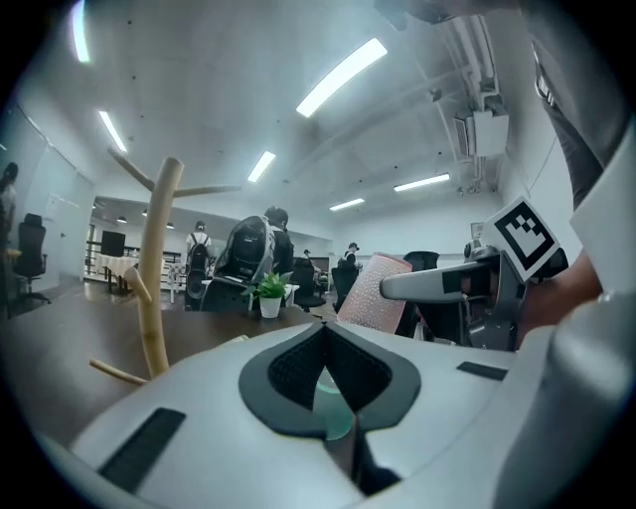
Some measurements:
**What's the 3D distance the plant near (269, 294) to the spot at (380, 223)? Reply in plain English.**
16.2 feet or so.

